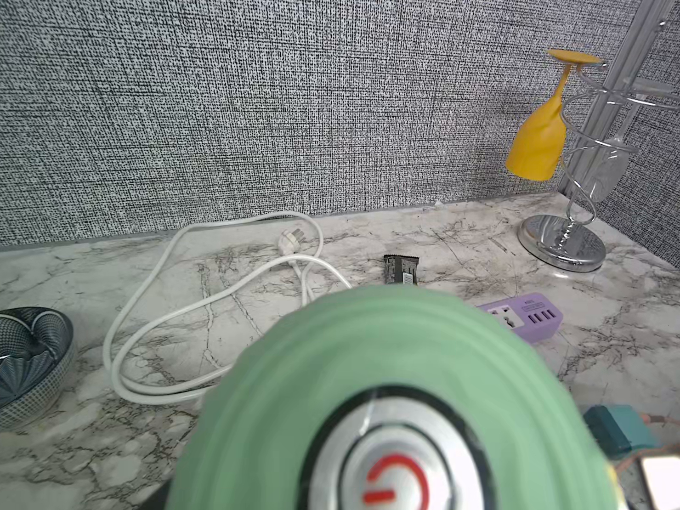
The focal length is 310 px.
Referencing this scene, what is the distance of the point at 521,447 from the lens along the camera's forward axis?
3.9 cm

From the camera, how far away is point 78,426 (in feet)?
0.963

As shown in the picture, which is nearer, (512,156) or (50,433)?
(50,433)

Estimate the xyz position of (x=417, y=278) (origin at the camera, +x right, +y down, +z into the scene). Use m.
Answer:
(0.117, 0.033, 0.441)

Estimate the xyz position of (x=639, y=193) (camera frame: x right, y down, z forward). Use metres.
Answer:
(0.609, -0.118, 0.560)

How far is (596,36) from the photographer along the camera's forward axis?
54.0cm

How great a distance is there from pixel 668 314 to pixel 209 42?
2.383ft

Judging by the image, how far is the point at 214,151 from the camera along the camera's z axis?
50.8cm

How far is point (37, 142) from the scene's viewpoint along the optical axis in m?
0.456

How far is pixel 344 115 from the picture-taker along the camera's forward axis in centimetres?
52.0

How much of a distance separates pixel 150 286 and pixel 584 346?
55.5 cm

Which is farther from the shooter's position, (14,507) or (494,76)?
(494,76)

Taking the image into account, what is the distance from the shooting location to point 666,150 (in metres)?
0.509

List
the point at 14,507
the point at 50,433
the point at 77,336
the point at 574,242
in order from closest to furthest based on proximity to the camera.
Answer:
the point at 14,507, the point at 50,433, the point at 77,336, the point at 574,242

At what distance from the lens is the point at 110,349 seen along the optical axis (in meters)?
0.347

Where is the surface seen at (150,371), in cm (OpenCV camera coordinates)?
(-18.6, 11.1, 33.2)

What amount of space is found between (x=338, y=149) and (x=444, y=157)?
217mm

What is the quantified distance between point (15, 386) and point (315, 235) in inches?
13.83

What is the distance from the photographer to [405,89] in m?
0.521

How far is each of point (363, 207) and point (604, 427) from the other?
0.475 metres

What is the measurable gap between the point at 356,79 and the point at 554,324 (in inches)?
17.18

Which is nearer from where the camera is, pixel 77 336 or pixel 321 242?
pixel 77 336

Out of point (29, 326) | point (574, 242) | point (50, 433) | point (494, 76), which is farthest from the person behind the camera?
point (494, 76)
